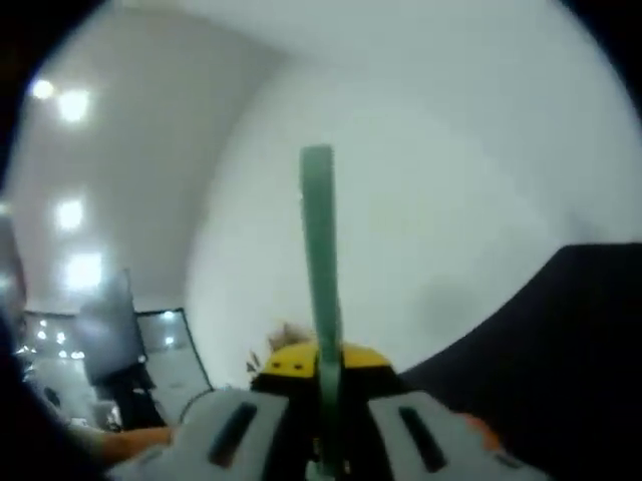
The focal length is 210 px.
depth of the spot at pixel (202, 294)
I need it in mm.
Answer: The spot at pixel (202, 294) is at a depth of 1608 millimeters.
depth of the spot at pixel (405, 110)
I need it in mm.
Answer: The spot at pixel (405, 110) is at a depth of 534 millimeters.
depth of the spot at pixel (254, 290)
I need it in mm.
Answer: The spot at pixel (254, 290) is at a depth of 1024 millimeters.
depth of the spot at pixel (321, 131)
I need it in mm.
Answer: The spot at pixel (321, 131) is at a depth of 752 millimeters.
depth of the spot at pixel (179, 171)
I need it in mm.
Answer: The spot at pixel (179, 171) is at a depth of 1238 millimeters.
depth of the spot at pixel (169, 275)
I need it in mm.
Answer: The spot at pixel (169, 275) is at a depth of 1804 millimeters.
